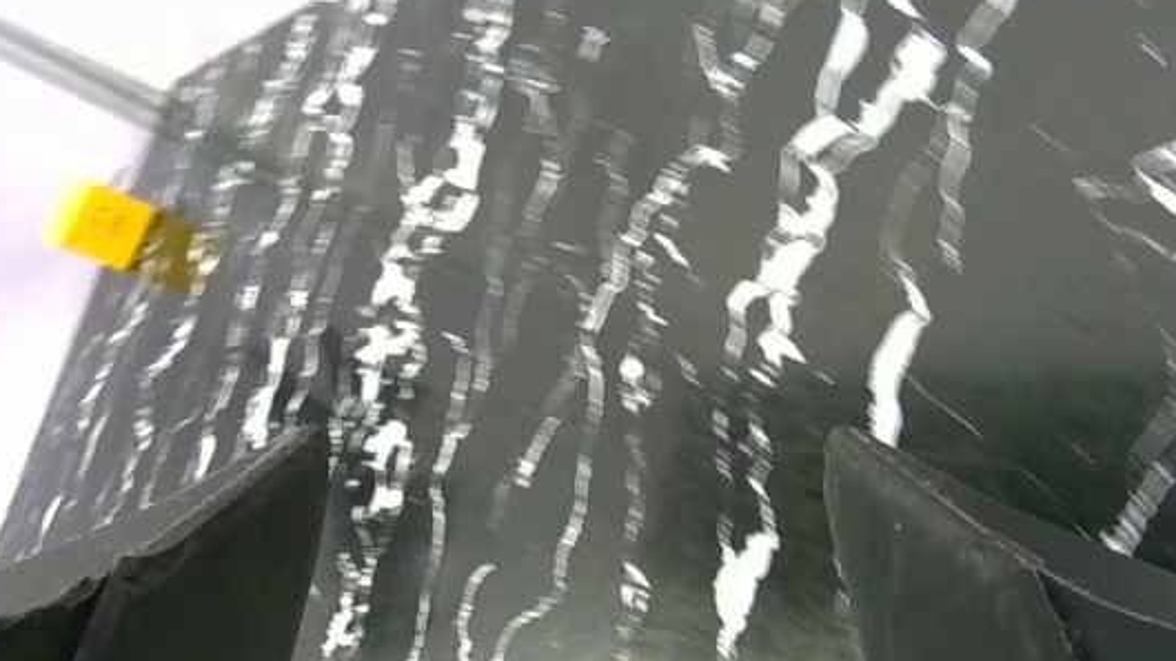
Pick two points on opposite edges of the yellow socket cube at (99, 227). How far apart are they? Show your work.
Actual size ≈ 5.6 cm
Edges: (88, 255), (114, 192)
Apparent size = sqrt((114 - 88)^2 + (255 - 192)^2) = 68 px
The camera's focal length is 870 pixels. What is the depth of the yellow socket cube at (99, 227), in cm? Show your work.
Distance = focal length * actual size / apparent size = 870 * 5.6 / 68 = 71.6 cm
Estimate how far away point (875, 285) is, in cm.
24.9
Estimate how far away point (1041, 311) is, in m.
0.215
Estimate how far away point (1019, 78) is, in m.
0.240
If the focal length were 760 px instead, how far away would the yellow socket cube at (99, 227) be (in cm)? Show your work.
Distance = focal length * actual size / apparent size = 760 * 5.6 / 68 = 62.6 cm
